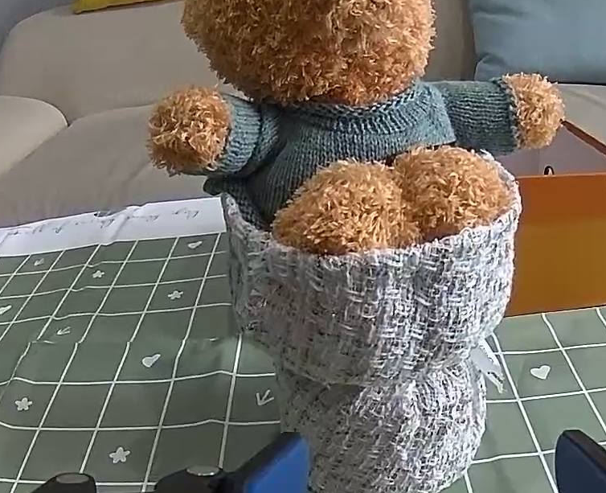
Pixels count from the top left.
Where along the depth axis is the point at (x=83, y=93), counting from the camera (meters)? 1.343
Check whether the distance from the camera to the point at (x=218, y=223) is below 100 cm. Yes.
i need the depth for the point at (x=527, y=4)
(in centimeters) 114.2
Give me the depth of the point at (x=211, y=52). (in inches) 10.6
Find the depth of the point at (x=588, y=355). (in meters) 0.381
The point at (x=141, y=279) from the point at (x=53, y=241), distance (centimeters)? 18.4
